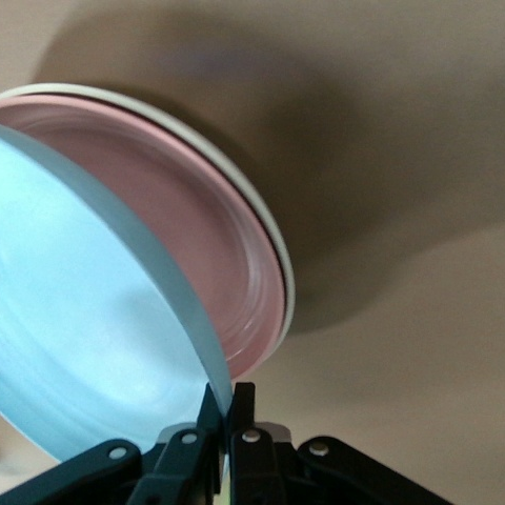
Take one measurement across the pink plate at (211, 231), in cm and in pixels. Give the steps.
Real size ≈ 14.2 cm
Edge pixels: (50, 95), (281, 330)
Apparent size = sqrt((281 - 50)^2 + (330 - 95)^2) = 330 px
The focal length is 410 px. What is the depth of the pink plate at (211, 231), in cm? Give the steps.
Depth = focal length * real size / apparent size = 410 * 14.2 / 330 = 17.6 cm
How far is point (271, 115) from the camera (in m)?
0.17
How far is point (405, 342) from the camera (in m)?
0.24
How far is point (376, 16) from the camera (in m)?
0.14
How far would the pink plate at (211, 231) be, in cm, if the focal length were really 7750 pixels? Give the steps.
Depth = focal length * real size / apparent size = 7750 * 14.2 / 330 = 333.5 cm
